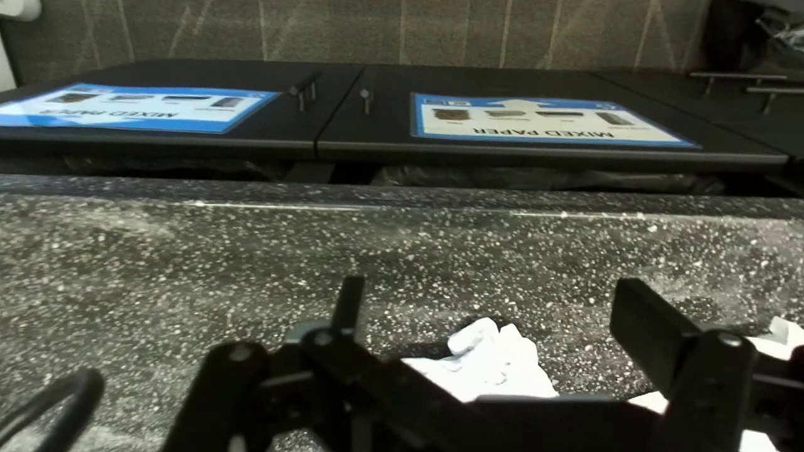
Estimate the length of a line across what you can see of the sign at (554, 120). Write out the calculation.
Actual size ~ 28.0 cm
Edge pixels: (416, 116), (655, 124)
Size in pixels = sqrt((655 - 416)**2 + (124 - 116)**2) = 239 px
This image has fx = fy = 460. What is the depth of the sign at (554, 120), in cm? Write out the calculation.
Depth = focal length * actual size / size in pixels = 460 * 28.0 / 239 = 53.9 cm
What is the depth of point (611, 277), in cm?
29.4
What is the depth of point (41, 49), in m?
1.05
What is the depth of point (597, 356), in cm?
32.3
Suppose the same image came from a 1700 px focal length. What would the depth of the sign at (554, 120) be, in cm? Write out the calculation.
Depth = focal length * actual size / size in pixels = 1700 * 28.0 / 239 = 199.2 cm
